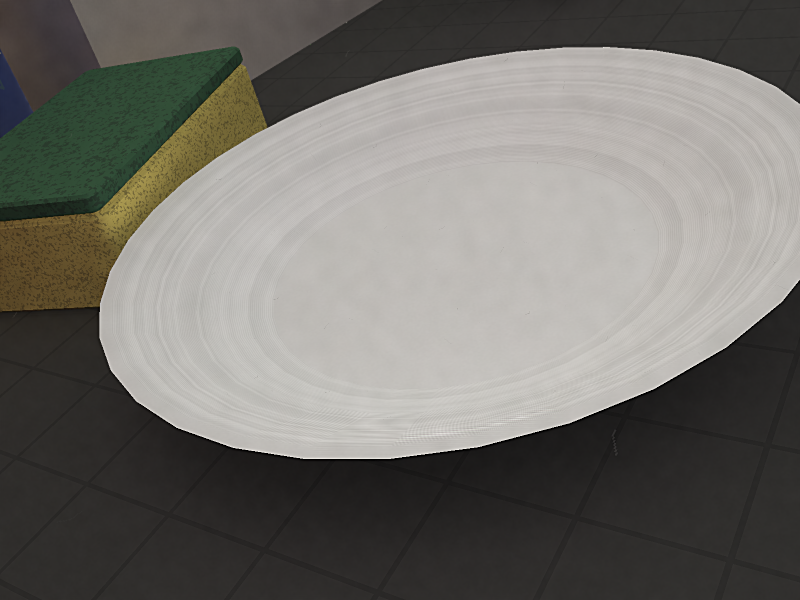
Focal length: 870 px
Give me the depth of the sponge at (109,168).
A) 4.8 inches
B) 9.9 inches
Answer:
B
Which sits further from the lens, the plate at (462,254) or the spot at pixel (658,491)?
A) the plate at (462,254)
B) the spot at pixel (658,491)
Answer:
A
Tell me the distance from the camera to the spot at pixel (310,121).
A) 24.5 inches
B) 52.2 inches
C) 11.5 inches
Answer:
C
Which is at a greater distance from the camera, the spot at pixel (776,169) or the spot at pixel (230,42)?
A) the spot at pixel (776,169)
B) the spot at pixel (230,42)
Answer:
B
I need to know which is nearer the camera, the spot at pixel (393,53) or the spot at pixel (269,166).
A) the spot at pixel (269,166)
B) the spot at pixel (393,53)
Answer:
A
